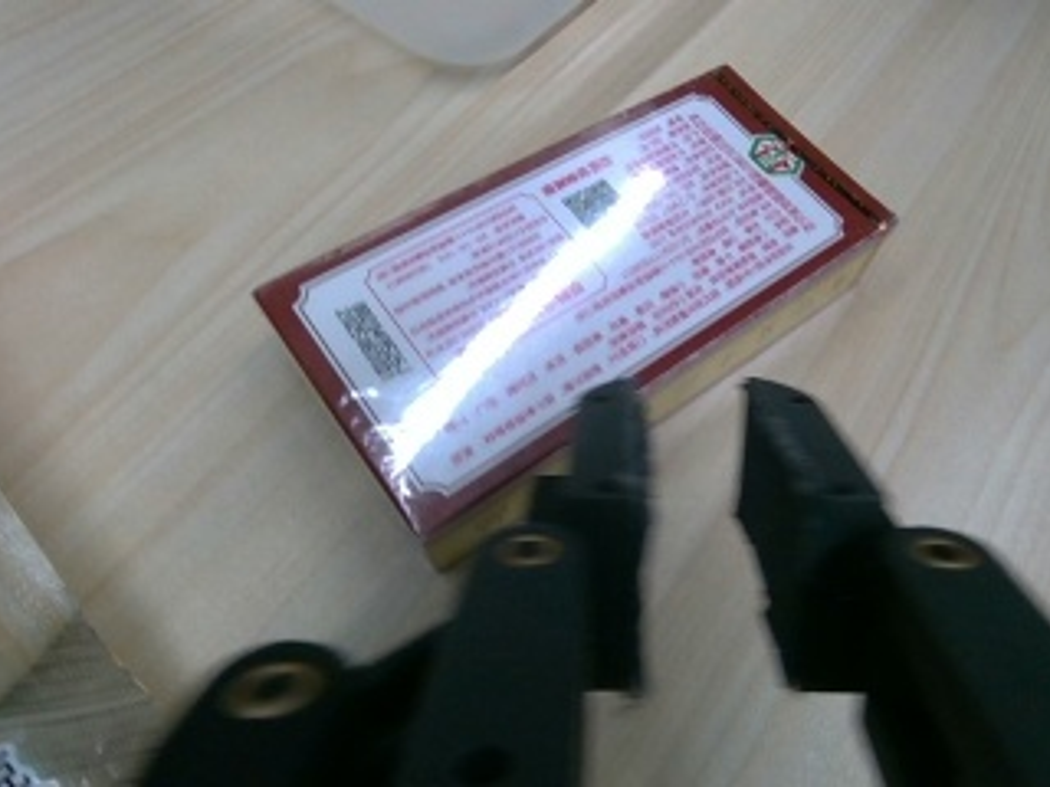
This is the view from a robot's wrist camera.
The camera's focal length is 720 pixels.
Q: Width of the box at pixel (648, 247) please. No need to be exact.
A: 0.06 m
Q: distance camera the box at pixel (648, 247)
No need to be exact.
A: 0.15 m
